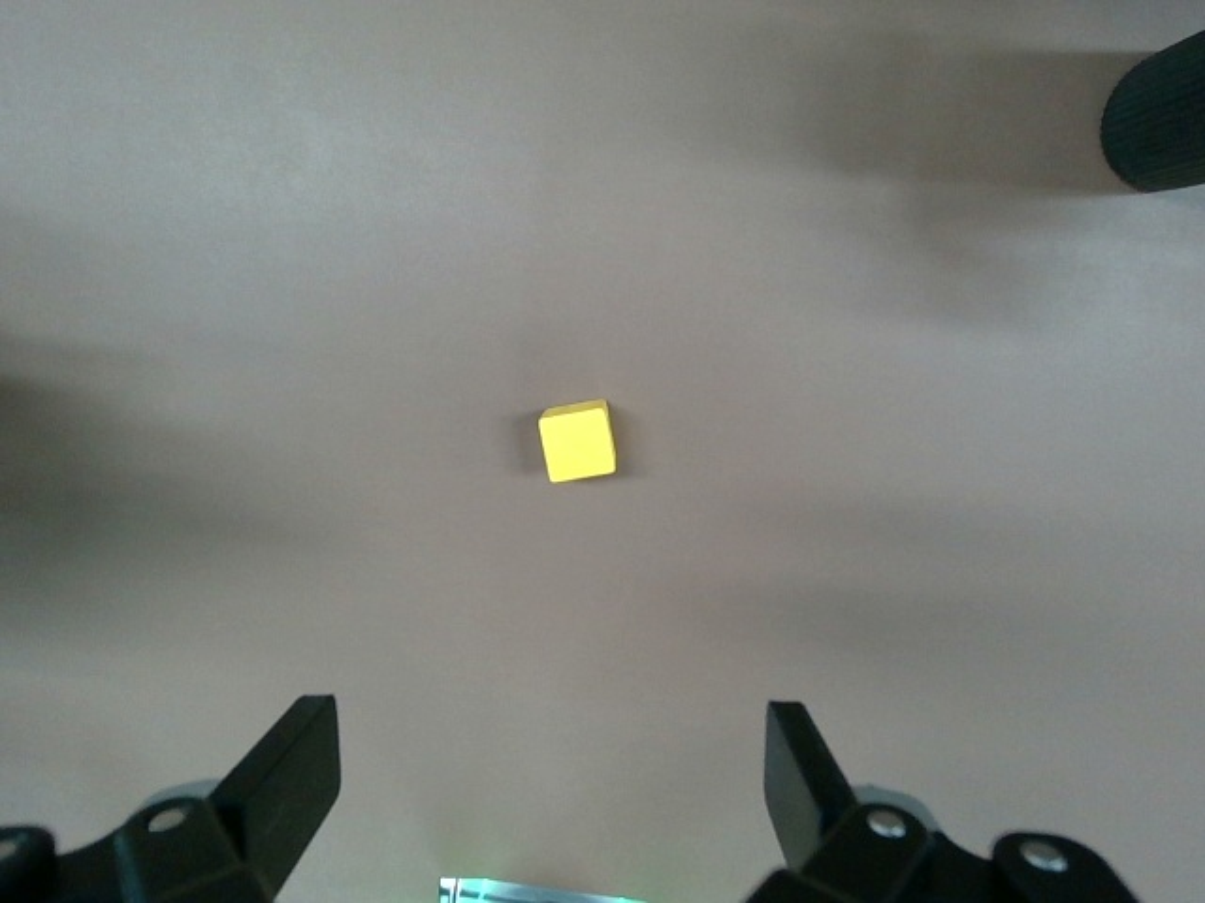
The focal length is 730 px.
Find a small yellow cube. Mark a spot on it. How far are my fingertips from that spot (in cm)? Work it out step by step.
Where the fingertips would meet: at (559, 719), depth ≈ 16.4 cm
Small yellow cube: at (575, 431), depth ≈ 52.9 cm
Ahead = object depth - fingertip depth = 52.9 - 16.4 = 36.5 cm
Right of the fingertips ≈ -1.2 cm
Down from the fingertips ≈ -7.6 cm
Distance = sqrt(ahead^2 + right^2 + down^2) = sqrt(36.5^2 + (-1.2)^2 + (-7.6)^2) = 37.3 cm
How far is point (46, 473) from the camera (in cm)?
60.0
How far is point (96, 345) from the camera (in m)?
0.58
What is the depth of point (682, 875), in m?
0.67
